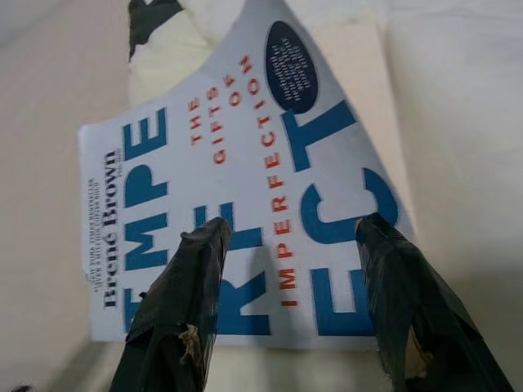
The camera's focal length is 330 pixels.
From the camera, how far is the cover seen at x=244, y=203?
(A) 7.8 centimetres (B) 27.7 centimetres (C) 52.3 centimetres (D) 14.7 centimetres
D

depth from camera for the surface at x=143, y=113
(A) 10.1 centimetres (B) 19.6 centimetres
B

Work out how far the surface at x=463, y=109 is from the camera's viewpoint.
(A) 11.3 centimetres (B) 6.6 centimetres
A

Tell me the distance from the viewpoint to the surface at x=415, y=29.
(A) 13.9 centimetres (B) 21.8 centimetres
A

Is the surface at x=503, y=241 out past 6 centimetres from the camera?
(A) No (B) Yes
B

Depth to the surface at x=242, y=183, please.
(A) 15.0 centimetres (B) 3.8 centimetres (C) 7.6 centimetres (D) 1.9 centimetres
A

Find out if the surface at x=106, y=265 is farther than 9 centimetres from the camera
(A) Yes (B) No
A

Depth reading at the surface at x=372, y=208?
(A) 18.6 centimetres (B) 11.5 centimetres
B

